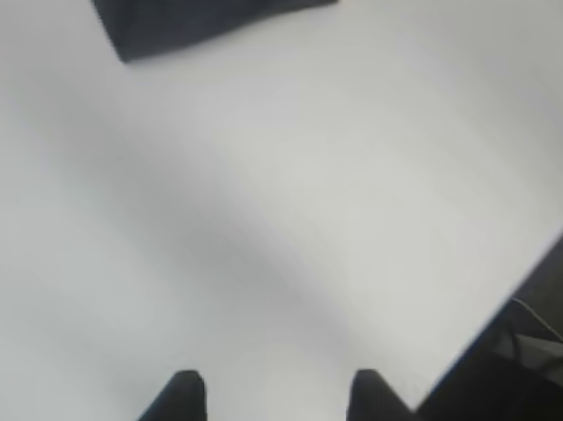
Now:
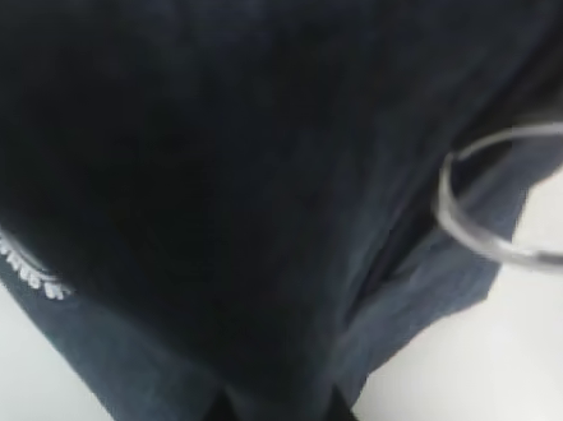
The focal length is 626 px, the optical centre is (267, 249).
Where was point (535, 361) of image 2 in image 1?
[421, 42]
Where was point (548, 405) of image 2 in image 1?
[425, 67]
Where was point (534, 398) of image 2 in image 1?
[417, 63]
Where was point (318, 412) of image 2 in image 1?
on the gripper
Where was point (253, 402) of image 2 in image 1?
on the gripper
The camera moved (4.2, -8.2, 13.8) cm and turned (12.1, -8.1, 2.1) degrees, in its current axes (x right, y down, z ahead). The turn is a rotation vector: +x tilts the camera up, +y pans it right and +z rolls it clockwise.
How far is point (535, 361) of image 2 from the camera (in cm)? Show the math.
Same point in image 1: (421, 42)
Lens distortion: small
With the camera's turn undone = (421, 42) rotated by (-12.1, 8.1, -2.1) degrees = (504, 168)
Shift in y = 168 - 361 = -193 px
Pixels from centre = 168 - 249 = -81 px
Depth = (focal length * move down - pixels from centre * move ahead) / shift = (626 * (-8.2) - (-81) * 13.8) / (-193) = (-5133.2 - (-1117.8)) / (-193) = -4015.4 / (-193) = 20.8 cm
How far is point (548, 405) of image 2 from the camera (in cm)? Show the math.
Same point in image 1: (425, 67)
Lens distortion: small
With the camera's turn undone = (425, 67) rotated by (-12.1, 8.1, -2.1) degrees = (511, 192)
Shift in y = 192 - 405 = -213 px
Pixels from centre = 192 - 249 = -57 px
Depth = (focal length * move down - pixels from centre * move ahead) / shift = (626 * (-8.2) - (-57) * 13.8) / (-213) = (-5133.2 - (-786.6)) / (-213) = -4346.6 / (-213) = 20.4 cm
